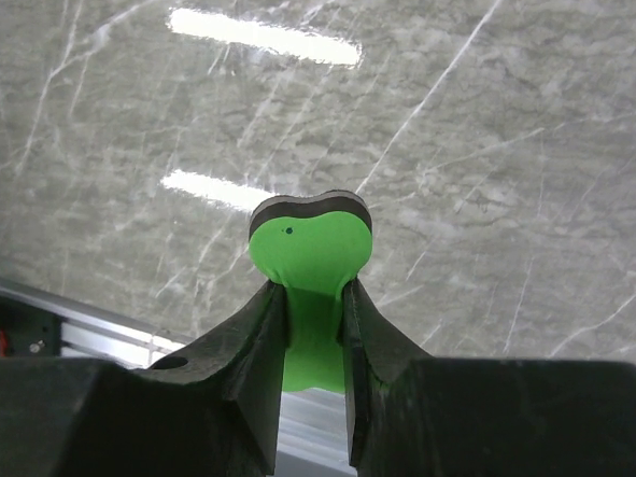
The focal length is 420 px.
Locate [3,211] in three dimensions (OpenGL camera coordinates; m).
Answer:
(-0.319, 0.027, -0.434)

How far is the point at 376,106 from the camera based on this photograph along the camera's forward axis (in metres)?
0.33

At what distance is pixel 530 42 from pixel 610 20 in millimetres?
53

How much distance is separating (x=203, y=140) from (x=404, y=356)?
328 mm

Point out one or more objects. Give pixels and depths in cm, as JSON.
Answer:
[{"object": "eraser", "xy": [311, 247], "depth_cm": 12.5}]

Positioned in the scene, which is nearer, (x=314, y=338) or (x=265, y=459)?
(x=265, y=459)

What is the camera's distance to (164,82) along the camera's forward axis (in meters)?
0.36

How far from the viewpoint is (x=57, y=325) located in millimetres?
454

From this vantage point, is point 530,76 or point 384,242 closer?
point 530,76

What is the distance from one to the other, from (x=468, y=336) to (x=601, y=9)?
267 mm

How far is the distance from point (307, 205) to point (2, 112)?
41.8 cm

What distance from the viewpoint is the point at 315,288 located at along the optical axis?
133 mm

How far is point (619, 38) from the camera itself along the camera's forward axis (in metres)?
0.28

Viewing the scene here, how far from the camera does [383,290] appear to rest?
14.65 inches

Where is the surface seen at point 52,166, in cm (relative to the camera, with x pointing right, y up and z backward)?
(-25.4, 6.9, -40.8)

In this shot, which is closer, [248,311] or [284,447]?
[248,311]

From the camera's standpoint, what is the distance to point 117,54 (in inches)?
14.32

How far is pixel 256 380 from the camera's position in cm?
8.5
